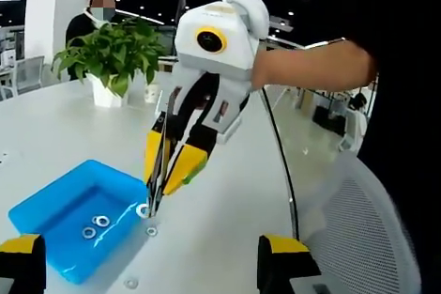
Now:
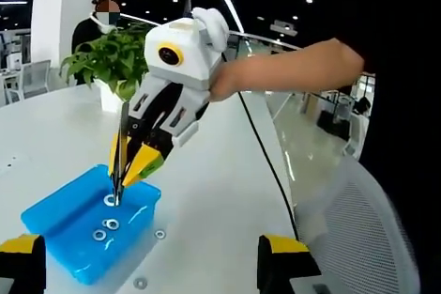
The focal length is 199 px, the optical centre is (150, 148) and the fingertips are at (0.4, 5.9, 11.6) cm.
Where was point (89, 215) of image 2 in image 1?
[78, 212]
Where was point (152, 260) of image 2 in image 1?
[144, 258]
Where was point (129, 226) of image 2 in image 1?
[120, 223]
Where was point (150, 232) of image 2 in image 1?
[141, 229]
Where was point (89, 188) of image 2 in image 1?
[79, 184]
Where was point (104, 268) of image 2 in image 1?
[94, 266]
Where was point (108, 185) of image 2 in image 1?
[98, 181]
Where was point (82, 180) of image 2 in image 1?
[71, 176]
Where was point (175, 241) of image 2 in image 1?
[170, 239]
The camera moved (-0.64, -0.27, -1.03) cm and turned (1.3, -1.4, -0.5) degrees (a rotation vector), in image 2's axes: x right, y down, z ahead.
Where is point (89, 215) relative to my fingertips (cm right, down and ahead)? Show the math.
Same point in image 1: (78, 212)
Lens distortion: small
Without the rotation = (78, 212) rotated by (-1.3, 1.4, 0.5) degrees = (82, 216)
Shift in x = 82 − 89 = -7 px, too small to triangulate
Depth by eye ≈ 28.7 cm
Right of the camera ≈ -9.4 cm
Down from the camera ≈ 10.4 cm
Offset = (right, down, depth) − fingertips = (-9.4, 10.4, 28.7) − (0.4, 5.9, 11.6) = (-9.8, 4.5, 17.1) cm
Would the fingertips close on that exact spot? no
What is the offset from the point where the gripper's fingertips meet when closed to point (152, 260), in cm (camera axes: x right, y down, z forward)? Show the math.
Same point in image 1: (144, 258)
Lens distortion: too large to triangulate
Depth by eye ≈ 23.0 cm
Right of the camera ≈ 0.3 cm
Down from the camera ≈ 14.6 cm
Offset = (right, down, depth) − fingertips = (0.3, 14.6, 23.0) − (0.4, 5.9, 11.6) = (-0.1, 8.7, 11.4) cm
Would the fingertips close on that exact spot? no
